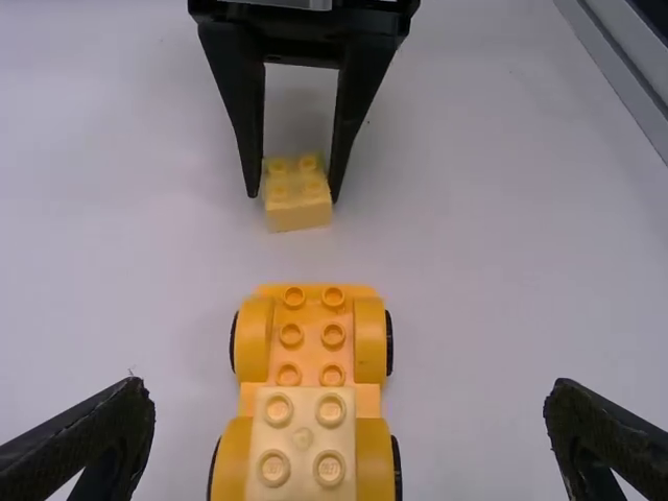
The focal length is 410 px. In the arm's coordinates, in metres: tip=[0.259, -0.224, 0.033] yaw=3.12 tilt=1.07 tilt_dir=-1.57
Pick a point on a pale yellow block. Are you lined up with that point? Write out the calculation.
Pale yellow block: pixel (301, 450)
Going straight down, the gripper lands at: (351, 433)
Offset right in the image ≈ -0.015 m
Offset up in the image ≈ -0.005 m
Image right, in the arm's axes = (cos(yaw), sin(yaw)) = (cos(3.12), sin(3.12)) = (-1.000, 0.022)
Image up, in the arm's axes = (-sin(yaw), cos(yaw)) = (-0.022, -1.000)
Move = offset right * image right + offset up * image up = -0.015 * (-1.000, 0.022) + (-0.005) * (-0.022, -1.000) = (0.015, 0.005) m
New position = tip + move = (0.259, -0.224) + (0.015, 0.005) = (0.274, -0.219) m
Distance to move = sqrt(0.015^2 + 0.005^2) = 0.016 m
Lined up (within 0.02 m)? 0.016 < 0.02, so yes
